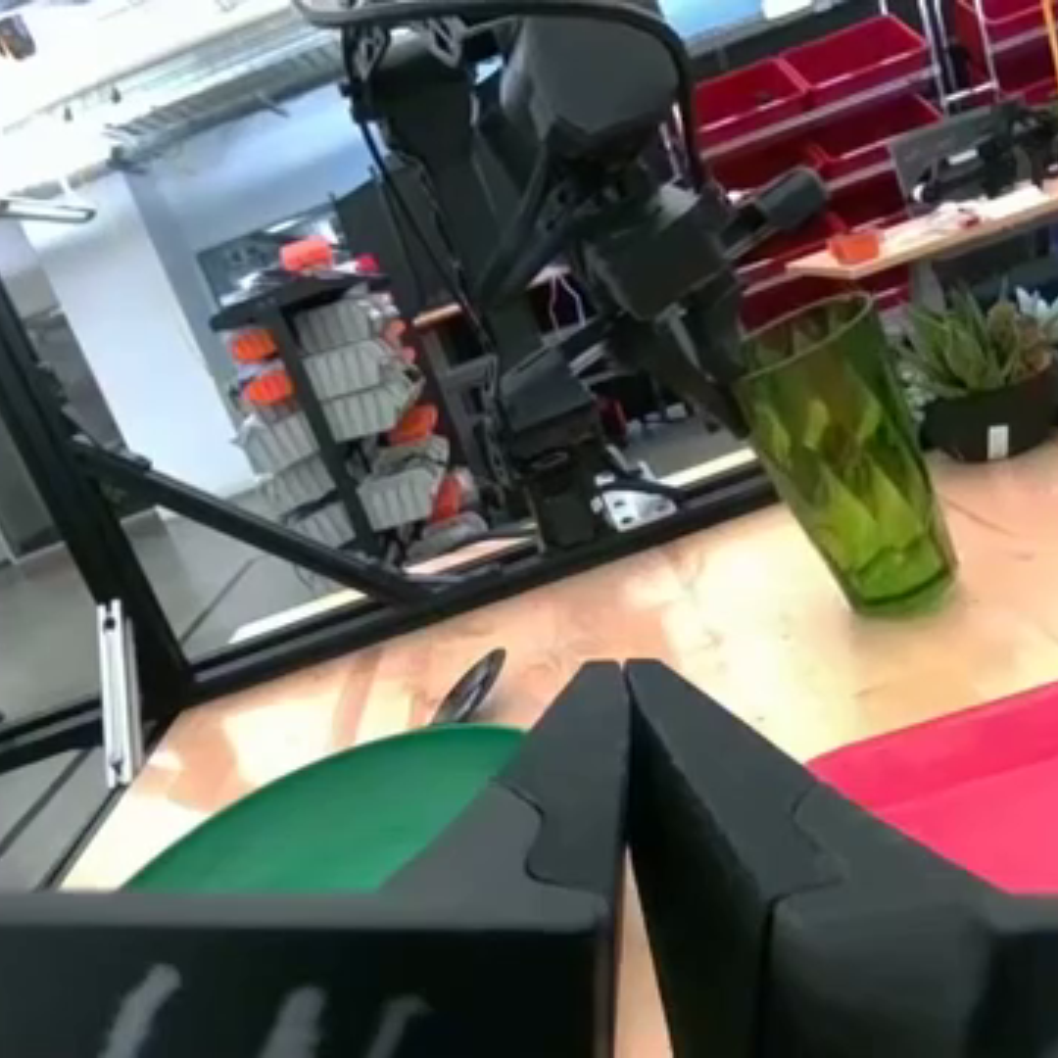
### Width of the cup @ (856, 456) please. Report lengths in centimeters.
7.8 centimeters

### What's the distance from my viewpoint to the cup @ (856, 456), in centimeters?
48.9 centimeters

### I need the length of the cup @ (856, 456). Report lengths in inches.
6.9 inches

